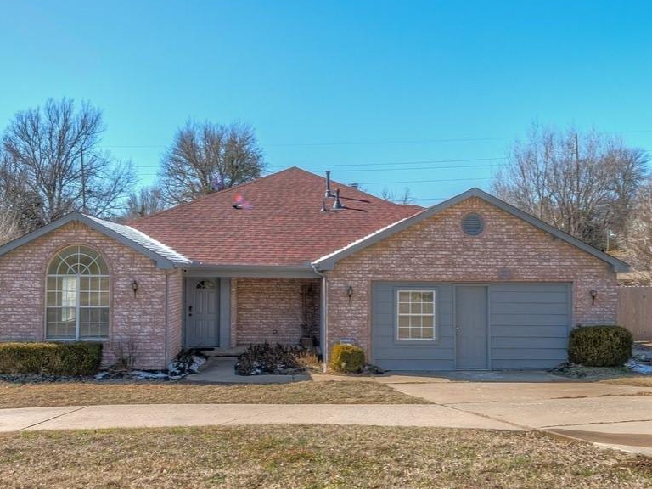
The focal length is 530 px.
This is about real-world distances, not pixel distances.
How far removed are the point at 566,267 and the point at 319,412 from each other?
793 cm

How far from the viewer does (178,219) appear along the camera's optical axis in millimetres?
17034

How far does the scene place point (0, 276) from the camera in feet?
38.5

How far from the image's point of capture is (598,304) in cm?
1309

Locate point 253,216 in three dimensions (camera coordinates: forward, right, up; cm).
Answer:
(1740, -239, 93)

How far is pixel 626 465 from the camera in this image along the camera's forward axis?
545 centimetres

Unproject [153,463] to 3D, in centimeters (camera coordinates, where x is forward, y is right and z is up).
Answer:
(554, -183, -232)

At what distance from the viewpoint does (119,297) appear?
39.1 ft

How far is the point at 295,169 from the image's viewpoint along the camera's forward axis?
2076cm

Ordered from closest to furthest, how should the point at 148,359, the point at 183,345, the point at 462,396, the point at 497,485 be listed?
the point at 497,485, the point at 462,396, the point at 148,359, the point at 183,345

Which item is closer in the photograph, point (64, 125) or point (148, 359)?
point (148, 359)

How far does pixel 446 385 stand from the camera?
11093 mm

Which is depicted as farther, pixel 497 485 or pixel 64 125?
pixel 64 125

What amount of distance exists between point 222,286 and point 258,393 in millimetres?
6410

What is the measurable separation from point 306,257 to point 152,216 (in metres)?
5.69

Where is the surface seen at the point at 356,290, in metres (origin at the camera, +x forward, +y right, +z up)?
(12.77, 0.74, -1.11)

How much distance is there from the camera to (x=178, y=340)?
14.0 meters

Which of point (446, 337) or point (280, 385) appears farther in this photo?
point (446, 337)

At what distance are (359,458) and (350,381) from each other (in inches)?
214

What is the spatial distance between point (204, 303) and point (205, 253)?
179 centimetres

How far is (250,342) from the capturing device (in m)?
15.9

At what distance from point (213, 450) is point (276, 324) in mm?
10056

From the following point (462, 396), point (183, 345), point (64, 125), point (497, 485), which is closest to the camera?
point (497, 485)
